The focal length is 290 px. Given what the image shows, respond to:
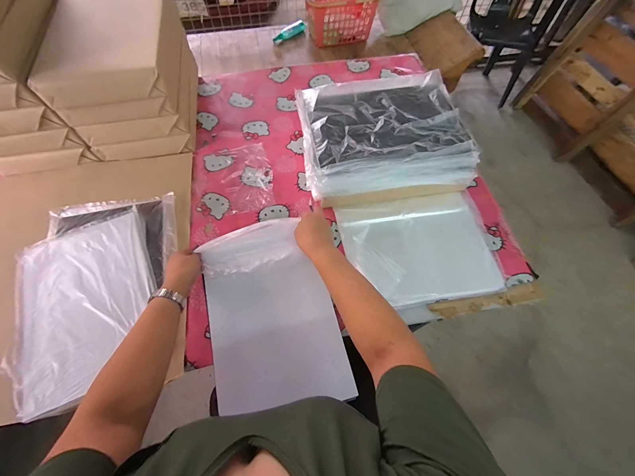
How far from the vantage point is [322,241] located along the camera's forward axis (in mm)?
529

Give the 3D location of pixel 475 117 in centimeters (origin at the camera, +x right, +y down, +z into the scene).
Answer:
(104.4, -79.5, 190.2)

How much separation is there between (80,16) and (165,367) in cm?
81.8

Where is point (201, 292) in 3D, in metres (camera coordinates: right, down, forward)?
(-0.257, 0.120, 0.638)

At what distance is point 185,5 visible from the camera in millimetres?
1982

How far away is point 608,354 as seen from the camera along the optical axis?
126.9 cm

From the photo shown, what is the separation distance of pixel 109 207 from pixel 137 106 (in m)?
0.262

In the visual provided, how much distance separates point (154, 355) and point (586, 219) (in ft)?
6.758

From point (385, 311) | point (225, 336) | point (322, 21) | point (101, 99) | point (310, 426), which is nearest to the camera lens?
point (310, 426)

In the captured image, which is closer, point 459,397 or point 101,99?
point 101,99

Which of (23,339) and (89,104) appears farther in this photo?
(89,104)

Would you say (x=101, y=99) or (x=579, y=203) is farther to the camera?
(x=579, y=203)

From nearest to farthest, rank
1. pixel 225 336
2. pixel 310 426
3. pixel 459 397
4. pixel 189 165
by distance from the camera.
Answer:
pixel 310 426
pixel 225 336
pixel 189 165
pixel 459 397

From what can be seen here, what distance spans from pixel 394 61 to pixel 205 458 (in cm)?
118.0

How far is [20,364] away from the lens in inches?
22.07

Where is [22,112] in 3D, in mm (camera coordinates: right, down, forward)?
(-658, -279, 642)

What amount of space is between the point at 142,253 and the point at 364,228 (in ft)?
1.726

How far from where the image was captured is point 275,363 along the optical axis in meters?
0.580

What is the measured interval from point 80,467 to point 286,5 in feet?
6.742

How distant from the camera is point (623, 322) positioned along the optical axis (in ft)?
4.101

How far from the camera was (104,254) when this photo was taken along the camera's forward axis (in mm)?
669

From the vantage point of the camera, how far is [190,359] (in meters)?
0.584

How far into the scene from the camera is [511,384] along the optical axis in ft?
3.941
